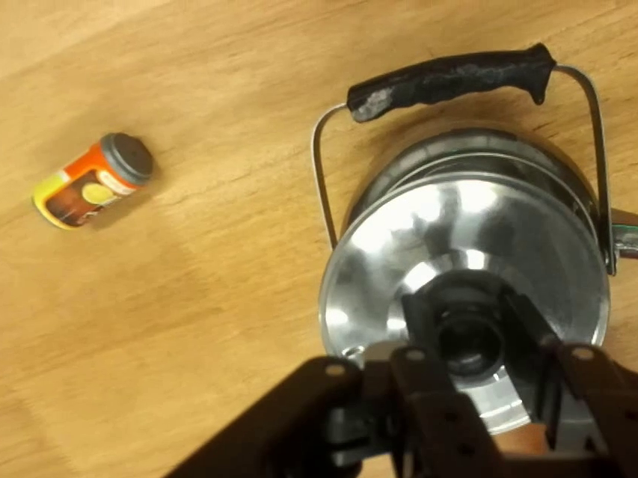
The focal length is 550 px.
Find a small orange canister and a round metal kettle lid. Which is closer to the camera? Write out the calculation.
Small orange canister: at (108, 173), depth ≈ 26.0 cm
Round metal kettle lid: at (464, 221), depth ≈ 17.0 cm
Compare the depths: 17.0 < 26.0
Closer to the camera: round metal kettle lid
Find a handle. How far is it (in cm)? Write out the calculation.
Pixel: (441, 79)
Endpoints: (348, 93), (550, 72)
Apparent size = √((550 − 348)² + (93 − 72)²) = 203 px
True size ≈ 7.3 cm
Depth = focal length × true size / apparent size = 550 × 7.3 / 203 = 19.8 cm
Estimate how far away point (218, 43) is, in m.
0.261
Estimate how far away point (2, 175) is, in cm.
29.4
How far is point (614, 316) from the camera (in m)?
0.297
